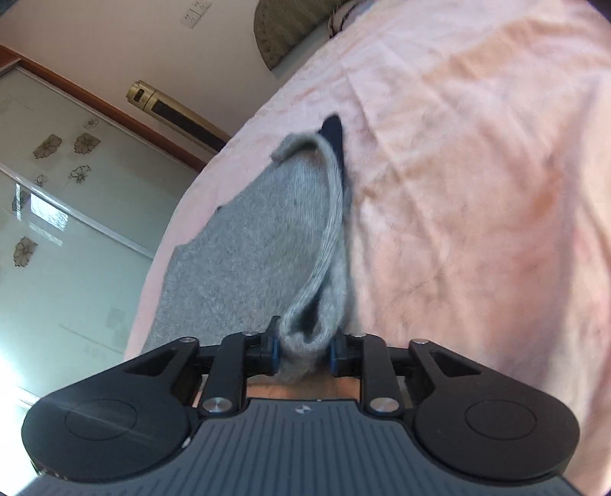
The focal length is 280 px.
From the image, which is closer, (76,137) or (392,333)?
(392,333)

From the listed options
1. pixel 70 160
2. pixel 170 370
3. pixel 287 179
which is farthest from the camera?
pixel 70 160

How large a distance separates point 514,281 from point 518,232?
0.067ft

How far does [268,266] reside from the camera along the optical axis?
0.703 feet

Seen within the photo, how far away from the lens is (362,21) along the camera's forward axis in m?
0.415

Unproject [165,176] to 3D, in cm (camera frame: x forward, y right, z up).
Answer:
(143.2, -76.9, 44.6)

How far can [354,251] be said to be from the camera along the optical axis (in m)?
0.164

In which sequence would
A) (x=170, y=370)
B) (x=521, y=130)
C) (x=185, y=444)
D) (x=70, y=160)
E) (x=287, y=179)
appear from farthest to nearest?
(x=70, y=160), (x=287, y=179), (x=521, y=130), (x=170, y=370), (x=185, y=444)

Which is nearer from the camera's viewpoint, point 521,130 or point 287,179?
point 521,130

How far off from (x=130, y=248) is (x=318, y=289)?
1.182 metres

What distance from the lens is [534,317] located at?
0.240ft

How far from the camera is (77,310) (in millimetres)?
774

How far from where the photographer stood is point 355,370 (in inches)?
3.46

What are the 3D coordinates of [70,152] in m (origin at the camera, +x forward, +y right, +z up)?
(1.000, -1.162, 0.518)

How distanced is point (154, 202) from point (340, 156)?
1354 millimetres

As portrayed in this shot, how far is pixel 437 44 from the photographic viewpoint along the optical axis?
0.629ft

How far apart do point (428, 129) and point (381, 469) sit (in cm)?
17.7

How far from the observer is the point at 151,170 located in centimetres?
137.8

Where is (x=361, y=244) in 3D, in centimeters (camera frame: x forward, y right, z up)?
(16.2, 3.4, 0.7)

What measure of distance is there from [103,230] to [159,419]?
1247 mm

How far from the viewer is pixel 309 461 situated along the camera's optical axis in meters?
0.042

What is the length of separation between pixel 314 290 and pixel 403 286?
0.045 m

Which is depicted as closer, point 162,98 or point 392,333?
point 392,333
